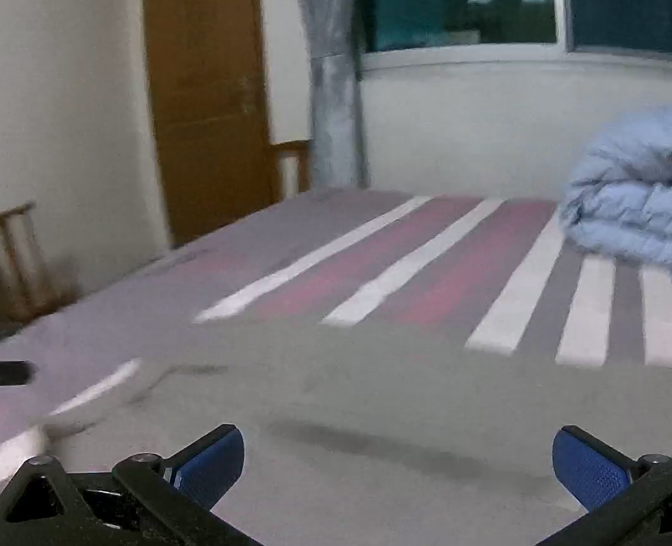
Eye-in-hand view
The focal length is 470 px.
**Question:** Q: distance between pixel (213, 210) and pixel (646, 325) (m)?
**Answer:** 2.07 metres

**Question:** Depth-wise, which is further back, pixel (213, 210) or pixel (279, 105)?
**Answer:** Pixel (213, 210)

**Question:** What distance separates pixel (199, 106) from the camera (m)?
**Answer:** 2.10 metres

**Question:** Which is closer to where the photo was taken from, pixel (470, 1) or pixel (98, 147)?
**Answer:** Pixel (470, 1)

